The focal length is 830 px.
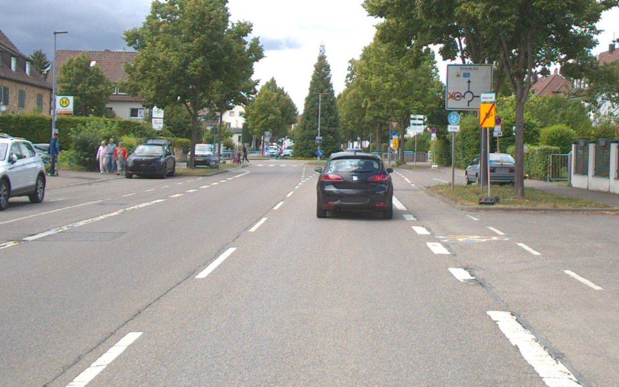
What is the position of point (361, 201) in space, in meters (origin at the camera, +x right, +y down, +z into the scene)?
(1.10, 0.16, 17.67)

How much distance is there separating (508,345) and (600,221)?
40.2ft

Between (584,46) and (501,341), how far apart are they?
19.5 meters

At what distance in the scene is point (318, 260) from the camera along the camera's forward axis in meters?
11.4

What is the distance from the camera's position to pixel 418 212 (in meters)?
20.4

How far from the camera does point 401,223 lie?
17.5 meters

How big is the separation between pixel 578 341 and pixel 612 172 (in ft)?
75.5

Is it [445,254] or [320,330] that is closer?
[320,330]

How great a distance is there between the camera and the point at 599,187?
29.5 metres

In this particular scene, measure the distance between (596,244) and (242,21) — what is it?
3878 cm

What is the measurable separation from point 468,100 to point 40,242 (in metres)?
18.0

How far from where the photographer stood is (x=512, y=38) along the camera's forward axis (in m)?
23.2

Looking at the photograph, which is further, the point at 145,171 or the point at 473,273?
the point at 145,171

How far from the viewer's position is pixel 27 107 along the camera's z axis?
74391 mm

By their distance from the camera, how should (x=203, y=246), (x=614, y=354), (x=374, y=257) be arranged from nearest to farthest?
(x=614, y=354) < (x=374, y=257) < (x=203, y=246)

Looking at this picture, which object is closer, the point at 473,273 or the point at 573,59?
the point at 473,273

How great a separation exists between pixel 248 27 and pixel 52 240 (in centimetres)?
3711

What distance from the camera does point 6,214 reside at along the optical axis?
18536 mm

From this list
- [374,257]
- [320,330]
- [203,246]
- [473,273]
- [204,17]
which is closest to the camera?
[320,330]

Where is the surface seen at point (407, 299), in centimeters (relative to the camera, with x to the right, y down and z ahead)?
(102, 104, 854)

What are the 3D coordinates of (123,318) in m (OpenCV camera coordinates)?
(-1.65, 1.06, 7.59)

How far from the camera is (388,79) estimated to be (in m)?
65.7

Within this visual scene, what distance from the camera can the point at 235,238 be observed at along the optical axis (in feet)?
47.1
